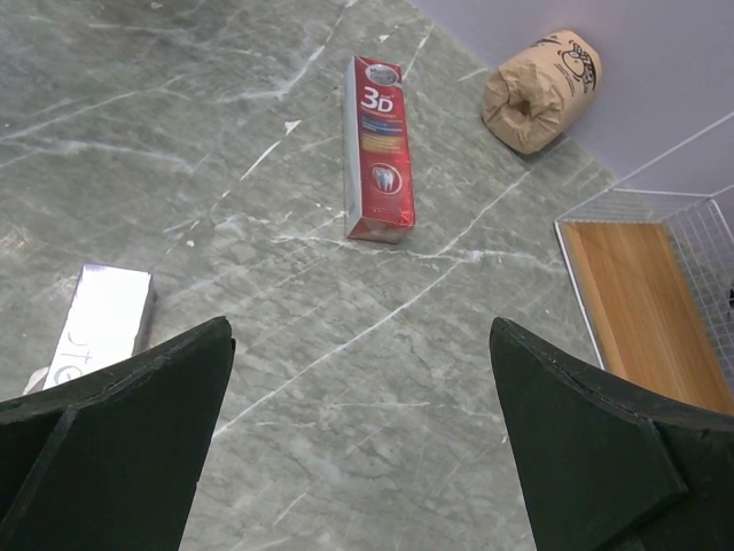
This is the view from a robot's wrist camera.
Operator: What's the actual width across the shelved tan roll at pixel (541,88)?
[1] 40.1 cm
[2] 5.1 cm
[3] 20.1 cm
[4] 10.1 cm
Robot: 4
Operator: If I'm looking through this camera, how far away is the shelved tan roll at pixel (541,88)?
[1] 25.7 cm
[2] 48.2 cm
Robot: 2
